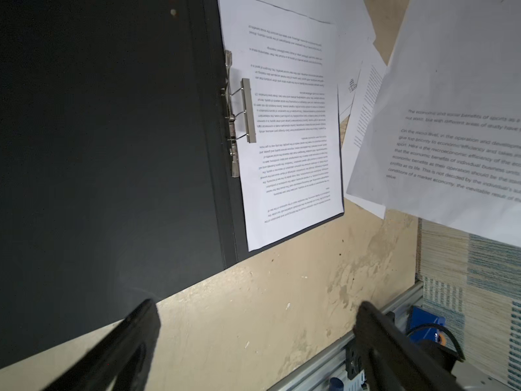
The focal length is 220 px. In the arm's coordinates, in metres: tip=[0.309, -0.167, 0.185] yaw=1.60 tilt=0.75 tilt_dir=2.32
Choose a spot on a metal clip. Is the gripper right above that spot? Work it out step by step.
Metal clip: at (241, 111)
Where the gripper would land: (169, 241)
Offset right in the image ≈ 0.080 m
Offset up in the image ≈ 0.140 m
Image right, in the arm's axes = (cos(yaw), sin(yaw)) = (cos(1.60), sin(1.60)) = (-0.029, 1.000)
Image up, in the arm's axes = (-sin(yaw), cos(yaw)) = (-1.000, -0.029)
Move = offset right · image right + offset up · image up = 0.080 · (-0.029, 1.000) + 0.140 · (-1.000, -0.029) = (-0.142, 0.076) m
New position = tip + move = (0.309, -0.167) + (-0.142, 0.076) = (0.167, -0.091) m
Distance to move = √((-0.142)² + 0.076²) = 0.161 m
Lined up (within 0.02 m)? 0.161 ≥ 0.02, so no
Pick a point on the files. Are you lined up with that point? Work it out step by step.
Files: at (291, 135)
Where the gripper would land: (169, 241)
Offset right in the image ≈ 0.167 m
Offset up in the image ≈ 0.125 m
Image right, in the arm's axes = (cos(yaw), sin(yaw)) = (cos(1.60), sin(1.60)) = (-0.029, 1.000)
Image up, in the arm's axes = (-sin(yaw), cos(yaw)) = (-1.000, -0.029)
Move = offset right · image right + offset up · image up = 0.167 · (-0.029, 1.000) + 0.125 · (-1.000, -0.029) = (-0.130, 0.163) m
New position = tip + move = (0.309, -0.167) + (-0.130, 0.163) = (0.179, -0.004) m
Distance to move = √((-0.130)² + 0.163²) = 0.208 m
Lined up (within 0.02 m)? 0.208 ≥ 0.02, so no
